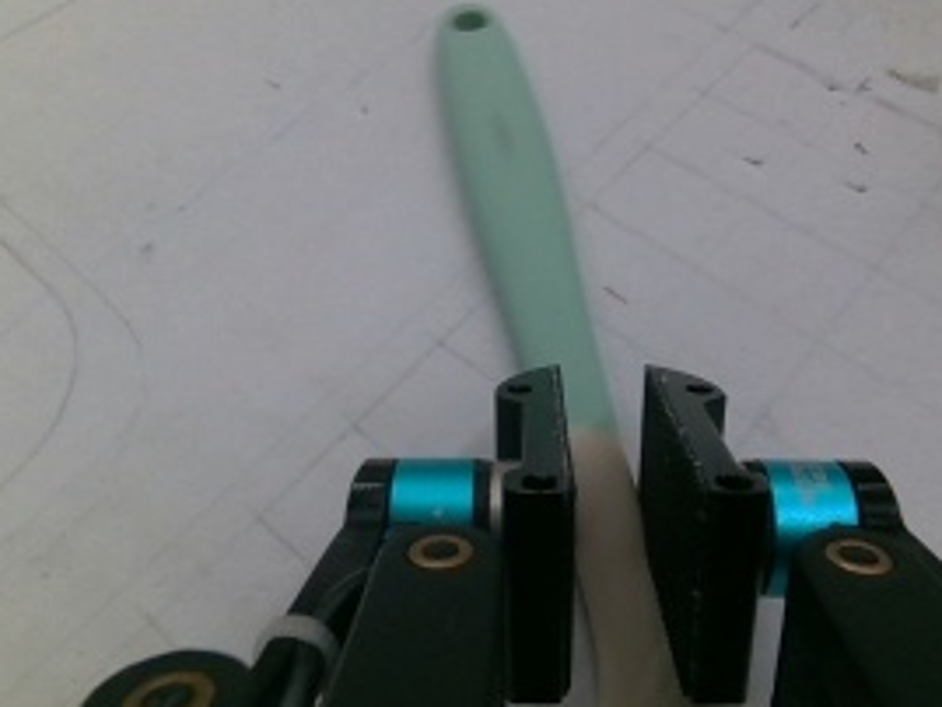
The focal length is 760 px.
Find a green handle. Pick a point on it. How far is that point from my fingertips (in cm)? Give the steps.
Where the fingertips would meet: at (594, 449), depth: about 11.4 cm
Green handle: at (495, 124), depth: about 14.9 cm
Forward = object depth - fingertip depth = 14.9 - 11.4 = 3.5 cm
Right of the fingertips: about -1.6 cm
Down from the fingertips: about -6.2 cm
Total distance = sqrt(forward^2 + right^2 + down^2) = sqrt(3.5^2 + (-1.6)^2 + (-6.2)^2) = 7.3 cm
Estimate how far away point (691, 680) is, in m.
0.079
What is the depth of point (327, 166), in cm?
14.7
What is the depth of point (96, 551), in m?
0.109
